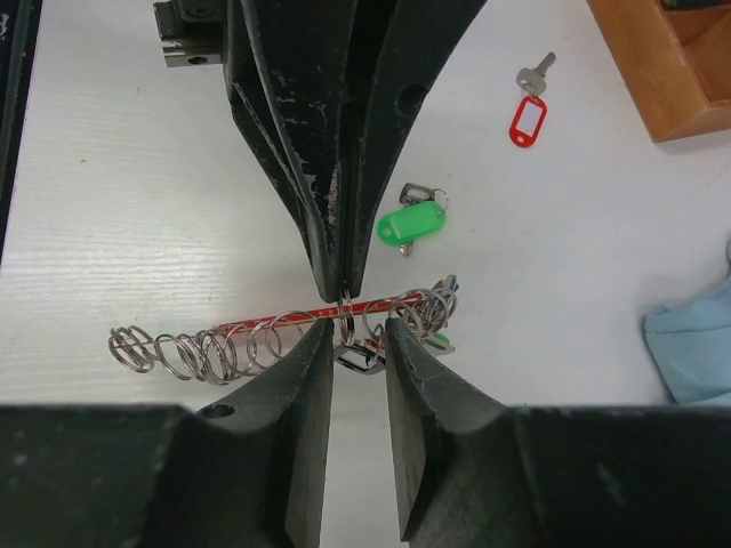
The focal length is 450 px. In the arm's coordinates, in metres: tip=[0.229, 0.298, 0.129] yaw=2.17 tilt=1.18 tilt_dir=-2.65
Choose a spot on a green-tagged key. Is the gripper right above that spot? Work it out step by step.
Green-tagged key: at (411, 223)
Spot straight below the gripper: (308, 358)
Offset right in the image: about 0.063 m
Offset up in the image: about 0.087 m
Image right, in the arm's axes = (cos(yaw), sin(yaw)) = (cos(2.17), sin(2.17)) = (-0.564, 0.826)
Image up, in the arm's axes = (-sin(yaw), cos(yaw)) = (-0.826, -0.564)
Move = offset right * image right + offset up * image up = 0.063 * (-0.564, 0.826) + 0.087 * (-0.826, -0.564) = (-0.107, 0.003) m
New position = tip + move = (0.229, 0.298) + (-0.107, 0.003) = (0.122, 0.301) m
Distance to move = sqrt((-0.107)^2 + 0.003^2) = 0.107 m
Lined up (within 0.02 m)? 0.107 >= 0.02, so no
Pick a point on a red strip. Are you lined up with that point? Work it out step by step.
Red strip: at (275, 316)
Spot straight below the gripper: (308, 358)
Offset right in the image: about -0.020 m
Offset up in the image: about 0.024 m
Image right, in the arm's axes = (cos(yaw), sin(yaw)) = (cos(2.17), sin(2.17)) = (-0.564, 0.826)
Image up, in the arm's axes = (-sin(yaw), cos(yaw)) = (-0.826, -0.564)
Move = offset right * image right + offset up * image up = -0.020 * (-0.564, 0.826) + 0.024 * (-0.826, -0.564) = (-0.009, -0.030) m
New position = tip + move = (0.229, 0.298) + (-0.009, -0.030) = (0.220, 0.268) m
Distance to move = sqrt((-0.009)^2 + (-0.030)^2) = 0.031 m
Lined up (within 0.02 m)? 0.031 >= 0.02, so no
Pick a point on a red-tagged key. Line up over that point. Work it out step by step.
Red-tagged key: at (528, 118)
Spot straight below the gripper: (308, 358)
Offset right in the image: about 0.163 m
Offset up in the image: about 0.188 m
Image right, in the arm's axes = (cos(yaw), sin(yaw)) = (cos(2.17), sin(2.17)) = (-0.564, 0.826)
Image up, in the arm's axes = (-sin(yaw), cos(yaw)) = (-0.826, -0.564)
Move = offset right * image right + offset up * image up = 0.163 * (-0.564, 0.826) + 0.188 * (-0.826, -0.564) = (-0.247, 0.029) m
New position = tip + move = (0.229, 0.298) + (-0.247, 0.029) = (-0.018, 0.327) m
Distance to move = sqrt((-0.247)^2 + 0.029^2) = 0.249 m
Already lined up (within 0.02 m)? 0.249 >= 0.02, so no
